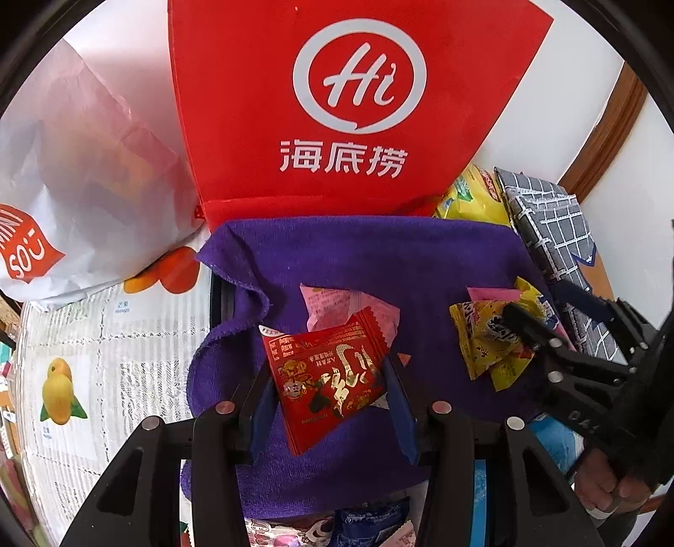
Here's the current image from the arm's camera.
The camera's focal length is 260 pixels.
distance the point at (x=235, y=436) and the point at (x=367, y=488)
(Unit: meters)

Looks like 0.105 m.

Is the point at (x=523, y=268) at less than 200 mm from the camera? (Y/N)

N

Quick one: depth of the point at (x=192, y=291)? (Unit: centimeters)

About 19.7 cm.

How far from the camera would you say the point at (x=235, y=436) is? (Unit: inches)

2.5 in or so.

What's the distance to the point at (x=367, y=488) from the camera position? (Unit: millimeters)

The point at (x=367, y=488) sits about 120 mm away.

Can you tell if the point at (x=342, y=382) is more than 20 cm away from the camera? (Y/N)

N

